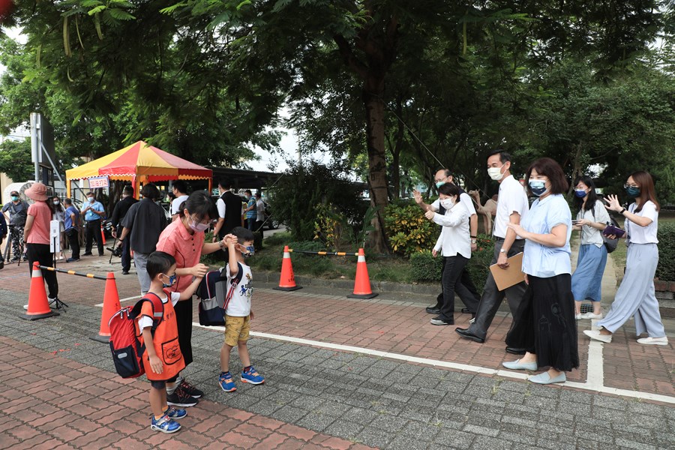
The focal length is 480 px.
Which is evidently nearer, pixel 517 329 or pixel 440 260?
pixel 517 329

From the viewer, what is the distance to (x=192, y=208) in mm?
3662

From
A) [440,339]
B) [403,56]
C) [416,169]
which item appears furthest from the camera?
[416,169]

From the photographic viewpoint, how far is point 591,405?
374 centimetres

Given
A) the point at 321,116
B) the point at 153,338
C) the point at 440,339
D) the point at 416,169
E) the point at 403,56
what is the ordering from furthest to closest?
the point at 416,169, the point at 321,116, the point at 403,56, the point at 440,339, the point at 153,338

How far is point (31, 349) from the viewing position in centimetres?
547

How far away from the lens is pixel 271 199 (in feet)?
42.2

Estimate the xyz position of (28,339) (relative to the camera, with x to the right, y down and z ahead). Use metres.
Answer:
(-3.74, 1.38, 5.84)

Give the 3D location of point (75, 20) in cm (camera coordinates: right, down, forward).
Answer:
(-356, -278, 656)

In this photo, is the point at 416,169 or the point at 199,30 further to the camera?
the point at 416,169

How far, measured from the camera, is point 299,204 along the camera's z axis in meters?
12.2

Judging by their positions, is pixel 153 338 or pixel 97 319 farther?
pixel 97 319

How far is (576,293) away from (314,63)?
7.48 metres

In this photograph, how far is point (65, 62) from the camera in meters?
8.05

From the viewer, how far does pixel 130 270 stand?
11.1m

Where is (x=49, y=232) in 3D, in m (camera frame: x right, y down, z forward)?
(-4.42, 0.11, 7.39)

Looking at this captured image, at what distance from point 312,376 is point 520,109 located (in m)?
10.6

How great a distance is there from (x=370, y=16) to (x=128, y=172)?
7524mm

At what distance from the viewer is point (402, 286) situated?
26.4 feet

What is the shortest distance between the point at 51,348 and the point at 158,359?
304 cm

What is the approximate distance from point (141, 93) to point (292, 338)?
683 centimetres

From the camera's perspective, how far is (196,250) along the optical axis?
389cm

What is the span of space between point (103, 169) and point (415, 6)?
8.84 meters
